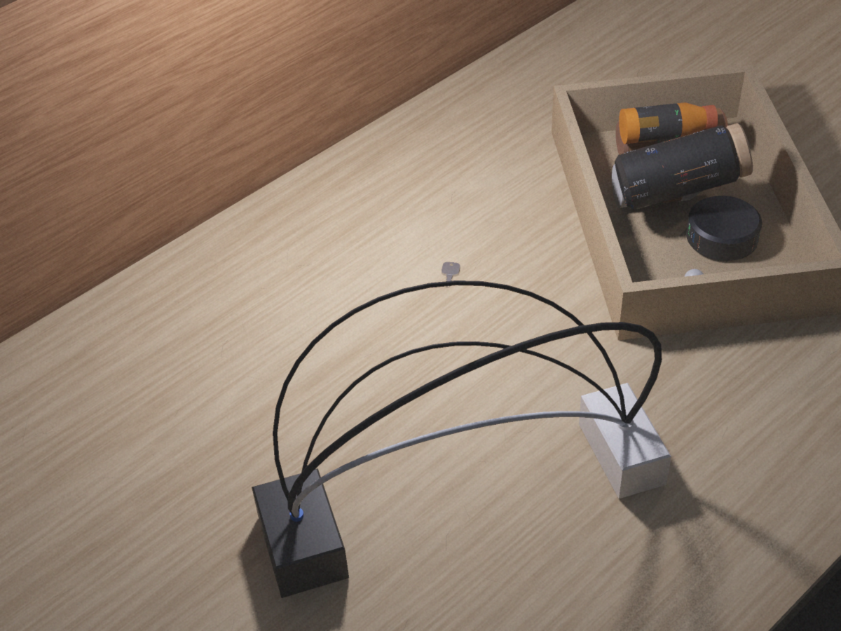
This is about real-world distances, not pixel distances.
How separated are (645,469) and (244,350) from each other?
0.469 m

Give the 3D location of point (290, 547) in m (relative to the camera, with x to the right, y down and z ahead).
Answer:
(-0.120, 0.214, 1.164)

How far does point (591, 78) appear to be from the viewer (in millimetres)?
1744

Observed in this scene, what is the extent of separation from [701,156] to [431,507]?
517mm

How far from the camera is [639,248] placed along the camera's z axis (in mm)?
1498

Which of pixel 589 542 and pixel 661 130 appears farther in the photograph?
pixel 661 130

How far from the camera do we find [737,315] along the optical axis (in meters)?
1.395

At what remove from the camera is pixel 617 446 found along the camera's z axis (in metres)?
1.235

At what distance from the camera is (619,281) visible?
1359 millimetres

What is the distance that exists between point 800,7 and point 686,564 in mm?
996

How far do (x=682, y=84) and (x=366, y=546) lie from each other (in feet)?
2.496

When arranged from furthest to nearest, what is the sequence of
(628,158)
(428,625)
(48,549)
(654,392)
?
(628,158) → (654,392) → (48,549) → (428,625)

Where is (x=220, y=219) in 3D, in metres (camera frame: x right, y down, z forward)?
(-0.249, -0.119, 1.568)

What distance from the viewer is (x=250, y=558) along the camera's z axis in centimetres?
121.9

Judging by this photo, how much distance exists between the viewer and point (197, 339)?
1.426 metres

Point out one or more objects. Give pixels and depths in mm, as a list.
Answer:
- key (450, 270): 1484 mm
- jar (683, 165): 1437 mm

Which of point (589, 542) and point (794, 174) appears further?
point (794, 174)

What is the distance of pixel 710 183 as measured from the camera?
4.758 ft
